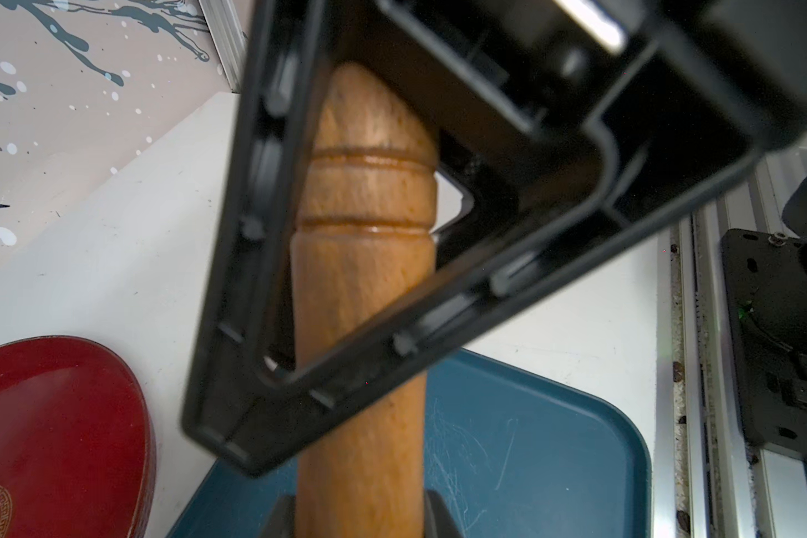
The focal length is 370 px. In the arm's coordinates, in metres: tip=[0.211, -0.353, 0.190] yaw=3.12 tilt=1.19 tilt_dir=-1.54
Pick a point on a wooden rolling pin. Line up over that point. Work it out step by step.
Wooden rolling pin: at (362, 292)
Spot straight below the gripper: (366, 506)
Offset right in the picture: about 0.008 m
Offset up in the picture: about 0.015 m
Picture right, in the arm's axes = (cos(yaw), sin(yaw)) = (cos(3.12), sin(3.12)) = (-1.000, 0.022)
Picture up, in the arm's axes = (-sin(yaw), cos(yaw)) = (-0.022, -1.000)
Move = offset right * picture right + offset up * picture up = 0.008 * (-1.000, 0.022) + 0.015 * (-0.022, -1.000) = (-0.008, -0.015) m
Target = tip + move = (0.211, -0.353) + (-0.008, -0.015) = (0.203, -0.368) m
Length of the move = sqrt((-0.008)^2 + (-0.015)^2) = 0.017 m
Lined up to begin with (within 0.02 m)? 0.017 < 0.02, so yes
